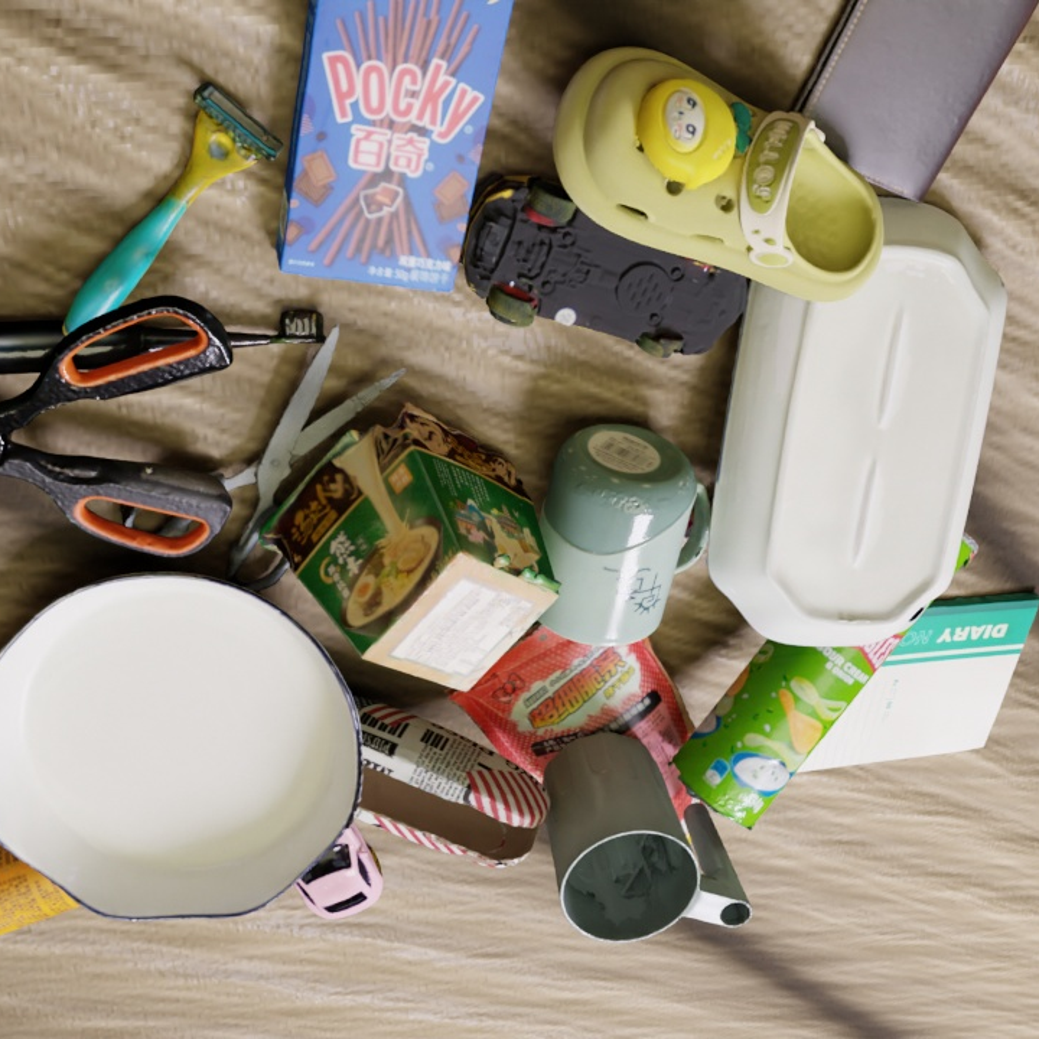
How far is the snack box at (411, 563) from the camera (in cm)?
70.2
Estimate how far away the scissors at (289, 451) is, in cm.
69.9
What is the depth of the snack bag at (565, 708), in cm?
87.3
